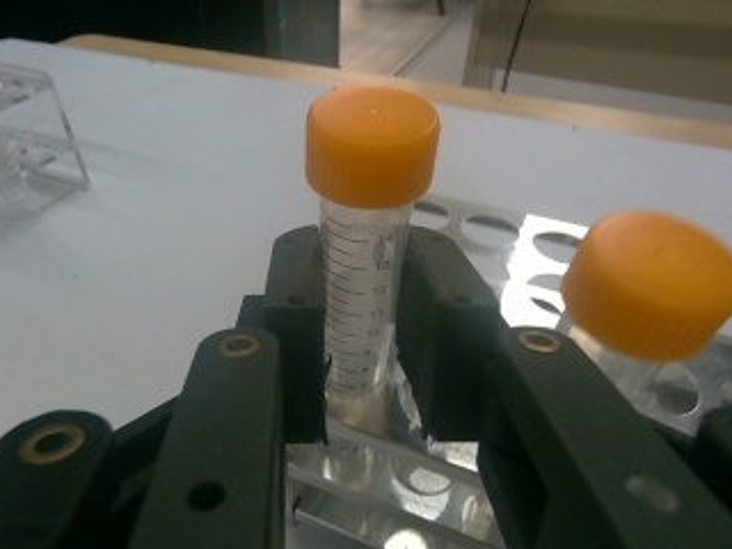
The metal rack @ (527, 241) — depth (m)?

0.165 m

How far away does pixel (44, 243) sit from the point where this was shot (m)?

0.266 m

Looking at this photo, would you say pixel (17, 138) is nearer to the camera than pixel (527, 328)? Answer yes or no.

no

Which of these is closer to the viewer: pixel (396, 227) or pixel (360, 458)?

pixel (396, 227)

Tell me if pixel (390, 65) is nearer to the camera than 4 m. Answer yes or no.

yes

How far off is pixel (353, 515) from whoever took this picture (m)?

0.154 m

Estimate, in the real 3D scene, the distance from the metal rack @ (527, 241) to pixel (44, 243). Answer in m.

0.255 m

